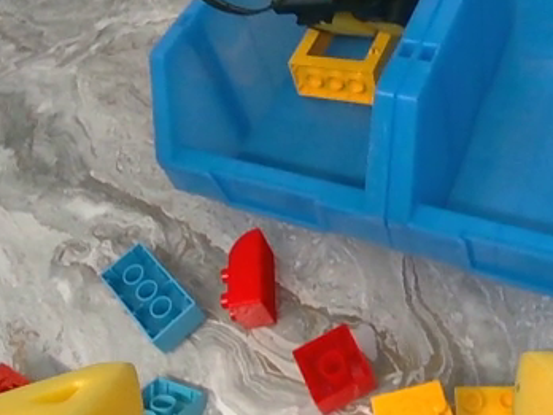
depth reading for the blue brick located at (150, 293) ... 0.371 meters
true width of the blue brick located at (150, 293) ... 0.031 meters
